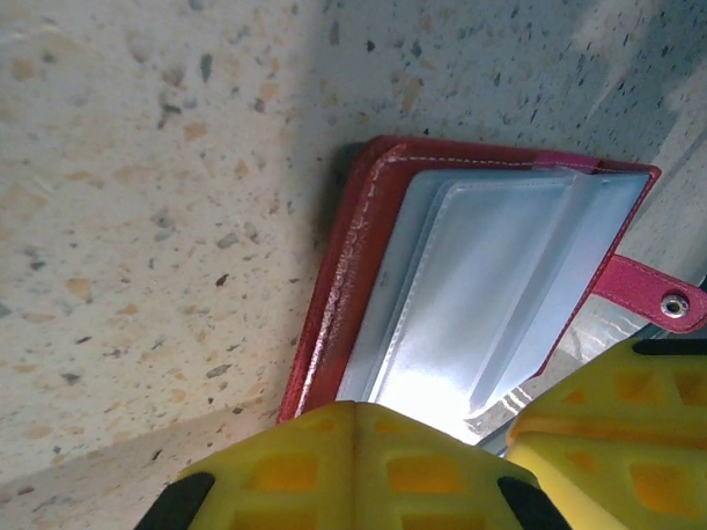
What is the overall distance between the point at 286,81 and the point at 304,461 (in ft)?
0.184

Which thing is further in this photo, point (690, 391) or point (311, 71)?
point (690, 391)

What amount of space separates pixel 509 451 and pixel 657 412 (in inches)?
1.34

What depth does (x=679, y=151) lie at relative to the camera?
0.202m

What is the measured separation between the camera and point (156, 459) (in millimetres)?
83

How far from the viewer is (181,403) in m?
0.080

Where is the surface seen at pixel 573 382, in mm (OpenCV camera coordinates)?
(56, 30, 114)

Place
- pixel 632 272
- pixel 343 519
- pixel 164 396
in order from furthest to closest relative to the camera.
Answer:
pixel 632 272 > pixel 164 396 > pixel 343 519

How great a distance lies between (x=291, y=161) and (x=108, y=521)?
75 millimetres

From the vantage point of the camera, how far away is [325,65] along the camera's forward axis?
63 mm

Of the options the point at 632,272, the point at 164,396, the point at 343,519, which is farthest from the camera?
the point at 632,272

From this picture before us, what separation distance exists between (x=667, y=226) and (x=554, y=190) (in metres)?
0.209

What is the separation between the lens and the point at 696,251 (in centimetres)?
40.5

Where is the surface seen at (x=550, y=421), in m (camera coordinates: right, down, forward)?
(0.047, 0.037, 0.107)

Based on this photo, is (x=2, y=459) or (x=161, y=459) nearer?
(x=2, y=459)

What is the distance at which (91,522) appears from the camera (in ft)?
0.264

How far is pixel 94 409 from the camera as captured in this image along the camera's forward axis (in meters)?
0.068

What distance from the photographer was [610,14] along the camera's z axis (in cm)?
10.5

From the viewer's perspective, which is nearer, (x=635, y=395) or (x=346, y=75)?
(x=346, y=75)

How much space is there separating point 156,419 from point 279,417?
27 millimetres

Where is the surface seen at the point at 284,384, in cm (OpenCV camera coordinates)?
(-1.5, 2.6, 9.7)

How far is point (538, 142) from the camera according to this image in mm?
115
